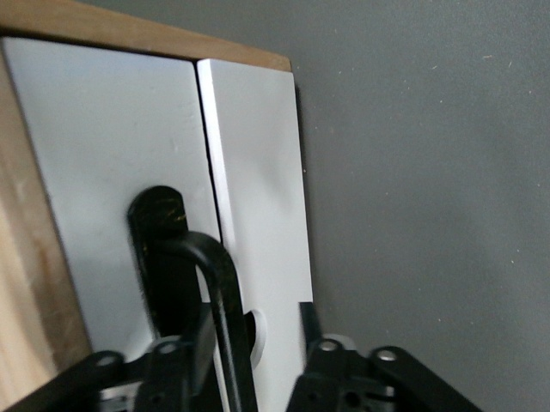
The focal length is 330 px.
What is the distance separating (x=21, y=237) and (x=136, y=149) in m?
0.052

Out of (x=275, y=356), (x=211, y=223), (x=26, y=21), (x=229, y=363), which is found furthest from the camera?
(x=275, y=356)

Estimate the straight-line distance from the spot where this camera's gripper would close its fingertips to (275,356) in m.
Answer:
0.076

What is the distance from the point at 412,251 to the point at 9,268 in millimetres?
245

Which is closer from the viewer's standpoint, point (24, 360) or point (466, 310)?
point (24, 360)

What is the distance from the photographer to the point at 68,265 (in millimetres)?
109

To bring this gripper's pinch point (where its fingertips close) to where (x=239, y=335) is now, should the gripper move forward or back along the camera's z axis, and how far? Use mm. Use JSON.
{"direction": "back", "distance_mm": 20}

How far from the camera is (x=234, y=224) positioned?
0.181m

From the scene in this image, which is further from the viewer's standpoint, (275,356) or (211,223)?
(275,356)

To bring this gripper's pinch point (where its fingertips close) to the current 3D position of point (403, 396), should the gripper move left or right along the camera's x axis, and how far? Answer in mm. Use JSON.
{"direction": "right", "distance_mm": 46}

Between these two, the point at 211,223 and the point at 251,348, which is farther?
the point at 251,348

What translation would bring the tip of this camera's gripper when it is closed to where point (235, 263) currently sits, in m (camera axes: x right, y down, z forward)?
(-0.013, -0.033, 0.019)

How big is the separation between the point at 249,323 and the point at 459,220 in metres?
0.163

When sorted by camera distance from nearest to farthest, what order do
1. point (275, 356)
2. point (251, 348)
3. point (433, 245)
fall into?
point (251, 348), point (275, 356), point (433, 245)

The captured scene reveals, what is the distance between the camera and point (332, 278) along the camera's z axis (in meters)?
0.297

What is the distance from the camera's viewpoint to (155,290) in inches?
5.47

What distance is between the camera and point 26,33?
0.317 feet

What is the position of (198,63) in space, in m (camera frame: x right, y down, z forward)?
(-0.038, -0.071, 0.160)

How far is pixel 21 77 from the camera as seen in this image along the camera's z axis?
95mm

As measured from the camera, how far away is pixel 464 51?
209 mm

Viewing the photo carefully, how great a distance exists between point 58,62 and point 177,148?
2.22 inches

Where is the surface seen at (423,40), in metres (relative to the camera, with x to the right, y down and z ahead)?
(0.096, -0.111, 0.217)

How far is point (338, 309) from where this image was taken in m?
0.303

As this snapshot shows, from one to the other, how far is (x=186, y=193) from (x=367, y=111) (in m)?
0.154

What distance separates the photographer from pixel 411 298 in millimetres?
270

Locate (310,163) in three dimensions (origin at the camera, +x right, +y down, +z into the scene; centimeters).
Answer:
(2.7, -3.8, 27.5)

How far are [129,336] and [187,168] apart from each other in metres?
0.076
